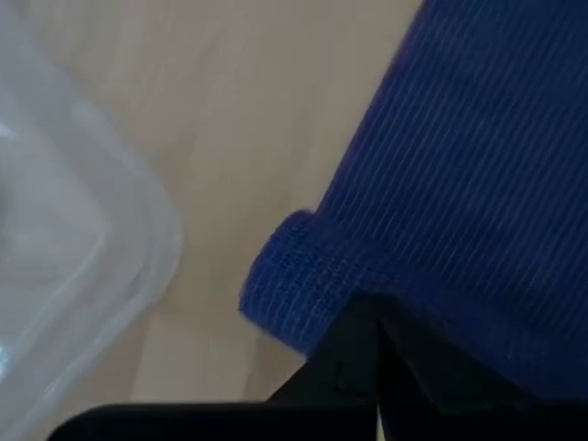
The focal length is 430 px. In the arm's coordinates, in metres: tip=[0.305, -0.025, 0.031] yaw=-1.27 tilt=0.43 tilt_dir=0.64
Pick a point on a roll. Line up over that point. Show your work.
Roll: pixel (294, 286)
Spot straight below the gripper: (382, 306)
Gap right in the image ~ -0.022 m
Gap up in the image ~ 0.008 m
Image right, in the arm's axes = (cos(yaw), sin(yaw)) = (cos(-1.27), sin(-1.27)) = (0.296, -0.955)
Image up, in the arm's axes = (-sin(yaw), cos(yaw)) = (0.955, 0.296)
Move = gap right * image right + gap up * image up = -0.022 * (0.296, -0.955) + 0.008 * (0.955, 0.296) = (0.001, 0.023) m
New position = tip + move = (0.305, -0.025) + (0.001, 0.023) = (0.306, -0.002) m
Distance to move = sqrt(0.001**2 + 0.023**2) = 0.023 m
Lined up to begin with (within 0.02 m)? 0.023 >= 0.02, so no
